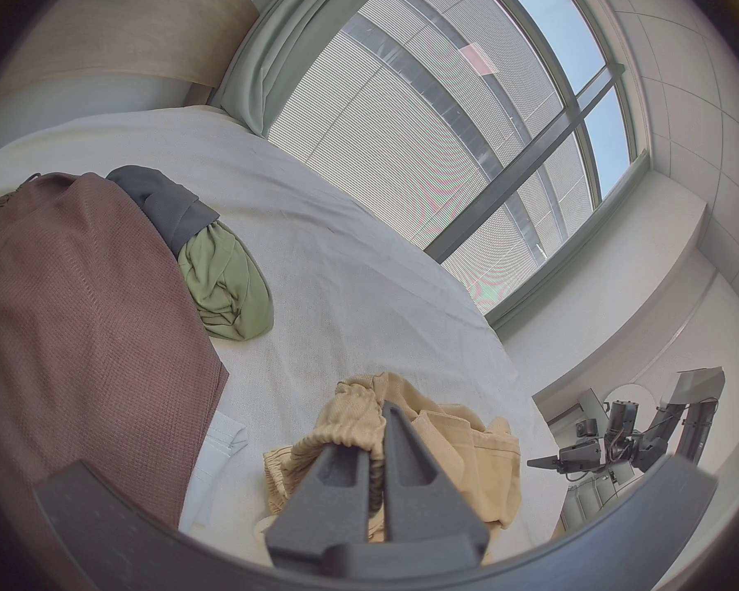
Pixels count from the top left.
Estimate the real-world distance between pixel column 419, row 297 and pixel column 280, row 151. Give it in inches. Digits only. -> 33.5
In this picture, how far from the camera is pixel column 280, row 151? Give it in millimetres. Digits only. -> 789
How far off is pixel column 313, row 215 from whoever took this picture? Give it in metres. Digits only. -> 0.513
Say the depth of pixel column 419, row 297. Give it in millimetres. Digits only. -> 645
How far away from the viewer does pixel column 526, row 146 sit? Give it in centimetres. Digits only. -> 109.0
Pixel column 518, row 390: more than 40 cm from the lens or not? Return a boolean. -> true
